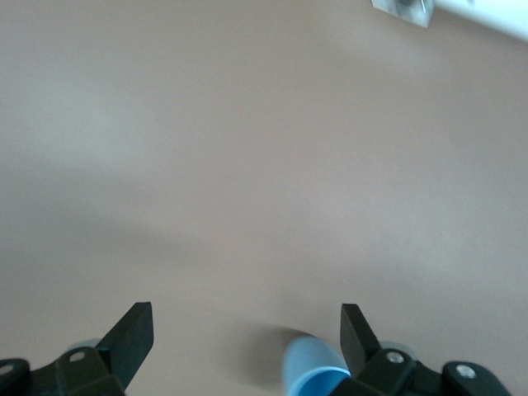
How should the TCP move, along its own three axes, to reach the blue cup? Answer: Right by 5.5 cm, down by 10.7 cm, forward by 12.6 cm
